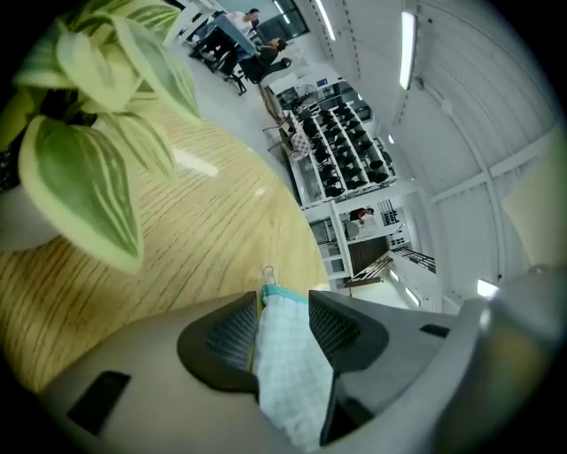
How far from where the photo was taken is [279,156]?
8.557 ft

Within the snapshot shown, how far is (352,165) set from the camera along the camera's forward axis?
2.298 metres

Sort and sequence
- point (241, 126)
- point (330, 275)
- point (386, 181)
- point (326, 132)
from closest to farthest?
point (330, 275) → point (241, 126) → point (386, 181) → point (326, 132)

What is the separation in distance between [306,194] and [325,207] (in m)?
1.878

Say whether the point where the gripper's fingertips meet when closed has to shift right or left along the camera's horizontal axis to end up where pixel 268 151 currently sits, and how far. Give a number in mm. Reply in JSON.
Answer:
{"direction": "left", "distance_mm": 246}

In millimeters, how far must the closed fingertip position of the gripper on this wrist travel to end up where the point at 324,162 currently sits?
2889

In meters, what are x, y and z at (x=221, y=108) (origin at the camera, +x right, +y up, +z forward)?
(-0.792, 1.574, 1.338)

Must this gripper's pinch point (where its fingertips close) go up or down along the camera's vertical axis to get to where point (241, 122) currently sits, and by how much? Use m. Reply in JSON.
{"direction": "up", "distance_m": 1.640}

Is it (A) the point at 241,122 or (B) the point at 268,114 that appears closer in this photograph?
(A) the point at 241,122

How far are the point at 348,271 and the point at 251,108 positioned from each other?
10.582ft

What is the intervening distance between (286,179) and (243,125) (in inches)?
49.44

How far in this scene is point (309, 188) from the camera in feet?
10.616

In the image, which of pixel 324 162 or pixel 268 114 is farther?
pixel 268 114

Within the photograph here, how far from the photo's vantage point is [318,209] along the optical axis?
1.240 m

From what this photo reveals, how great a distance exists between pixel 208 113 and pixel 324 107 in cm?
642.1

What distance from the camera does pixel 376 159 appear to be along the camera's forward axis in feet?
6.694

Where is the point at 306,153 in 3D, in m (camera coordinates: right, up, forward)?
(0.489, 1.450, 2.418)

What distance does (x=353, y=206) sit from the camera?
2584 mm

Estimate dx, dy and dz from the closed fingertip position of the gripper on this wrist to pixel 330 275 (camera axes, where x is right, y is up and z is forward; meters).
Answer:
(0.509, -0.452, 1.221)

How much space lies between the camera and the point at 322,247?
317.3 cm

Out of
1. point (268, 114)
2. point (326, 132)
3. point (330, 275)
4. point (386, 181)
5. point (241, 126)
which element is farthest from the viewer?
point (268, 114)

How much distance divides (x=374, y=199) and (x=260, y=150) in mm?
2367

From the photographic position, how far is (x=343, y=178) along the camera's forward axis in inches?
89.36

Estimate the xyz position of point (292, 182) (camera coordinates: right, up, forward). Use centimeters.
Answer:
(23.7, 99.8, 285.4)

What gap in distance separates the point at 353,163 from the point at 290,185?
1.322 metres

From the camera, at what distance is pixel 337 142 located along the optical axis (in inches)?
90.45

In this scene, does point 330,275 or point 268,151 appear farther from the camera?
point 268,151
